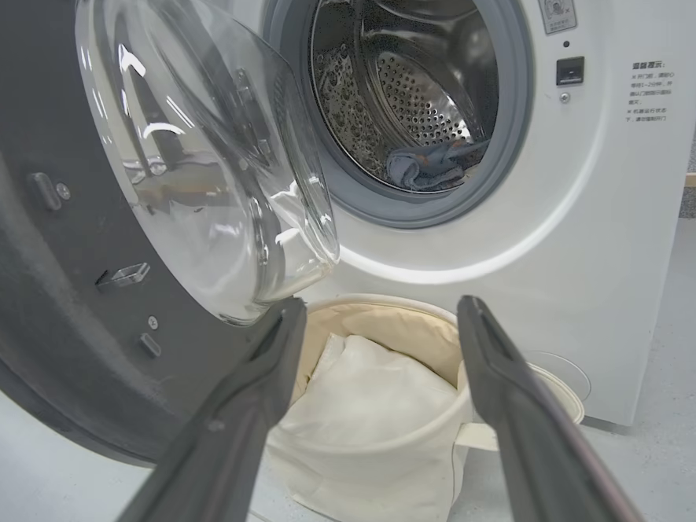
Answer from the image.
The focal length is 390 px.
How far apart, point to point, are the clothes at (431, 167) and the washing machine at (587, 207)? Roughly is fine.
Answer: 10 inches
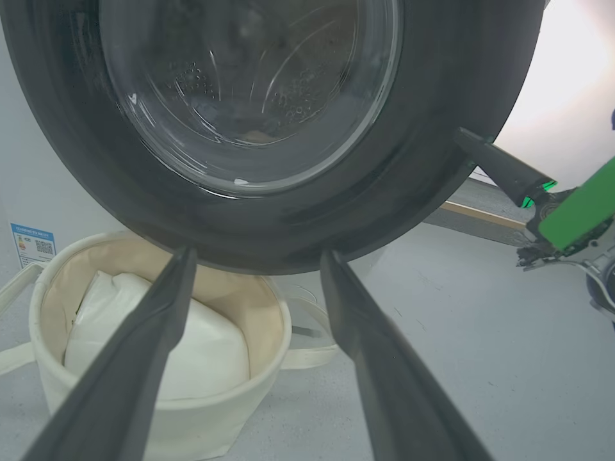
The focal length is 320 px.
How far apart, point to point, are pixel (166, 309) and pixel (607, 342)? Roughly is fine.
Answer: 58 inches
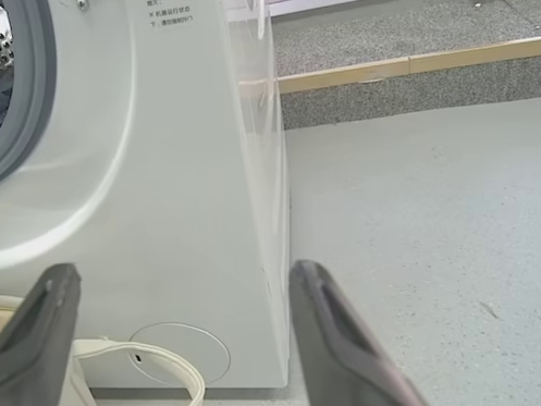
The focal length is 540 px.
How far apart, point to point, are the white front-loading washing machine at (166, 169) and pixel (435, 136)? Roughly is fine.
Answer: 29 inches
